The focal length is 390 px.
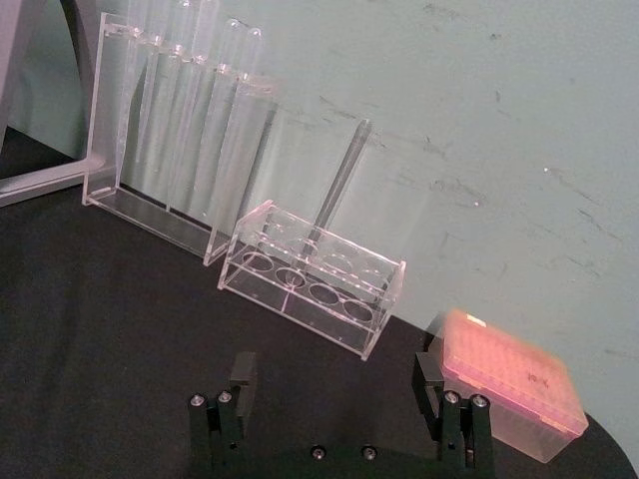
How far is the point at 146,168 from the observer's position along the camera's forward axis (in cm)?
46.4

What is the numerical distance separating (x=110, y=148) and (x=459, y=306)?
1.318 ft

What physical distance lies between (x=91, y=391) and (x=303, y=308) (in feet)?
0.631

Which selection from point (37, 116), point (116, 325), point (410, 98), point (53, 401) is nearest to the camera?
point (53, 401)

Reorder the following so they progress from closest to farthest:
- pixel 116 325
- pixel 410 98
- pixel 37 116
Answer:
pixel 116 325, pixel 410 98, pixel 37 116

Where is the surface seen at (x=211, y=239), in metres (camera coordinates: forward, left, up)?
(0.390, 0.105, 0.000)

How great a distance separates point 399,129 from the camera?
36.7 cm

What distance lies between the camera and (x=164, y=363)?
0.278 meters

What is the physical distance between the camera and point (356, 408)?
306 millimetres

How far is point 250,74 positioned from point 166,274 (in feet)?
0.645

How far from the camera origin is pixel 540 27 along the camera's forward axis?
1.007 feet

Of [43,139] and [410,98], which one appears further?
[43,139]

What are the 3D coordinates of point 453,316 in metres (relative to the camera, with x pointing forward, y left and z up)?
(0.383, -0.133, -0.075)

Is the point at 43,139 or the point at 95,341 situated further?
the point at 43,139

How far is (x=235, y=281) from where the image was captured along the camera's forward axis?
0.382 meters

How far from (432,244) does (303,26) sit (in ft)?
0.798

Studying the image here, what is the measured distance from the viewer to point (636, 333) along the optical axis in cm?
37.1

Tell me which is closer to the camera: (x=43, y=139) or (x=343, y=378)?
(x=343, y=378)

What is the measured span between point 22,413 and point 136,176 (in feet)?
1.026

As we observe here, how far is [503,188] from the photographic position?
14.11 inches

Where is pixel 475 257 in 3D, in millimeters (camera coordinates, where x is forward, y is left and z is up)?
(390, -158, -18)

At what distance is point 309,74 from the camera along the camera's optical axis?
0.373 m

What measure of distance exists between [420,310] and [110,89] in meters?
0.385
